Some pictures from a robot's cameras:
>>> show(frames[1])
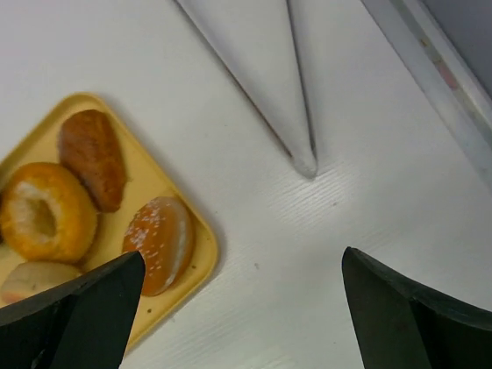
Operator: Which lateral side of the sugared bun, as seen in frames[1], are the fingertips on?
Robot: Right
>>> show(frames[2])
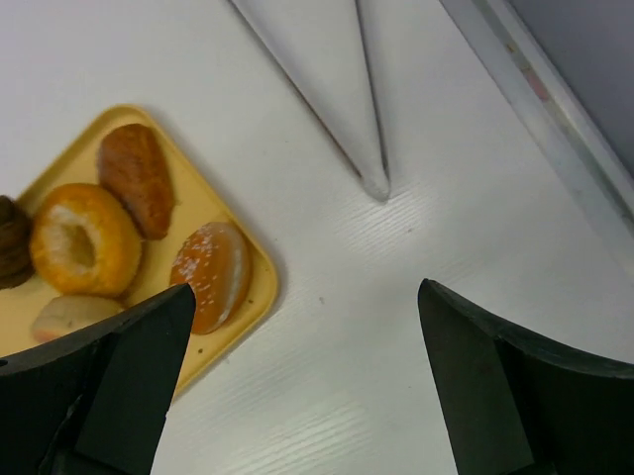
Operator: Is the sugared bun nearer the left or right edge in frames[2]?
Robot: Left
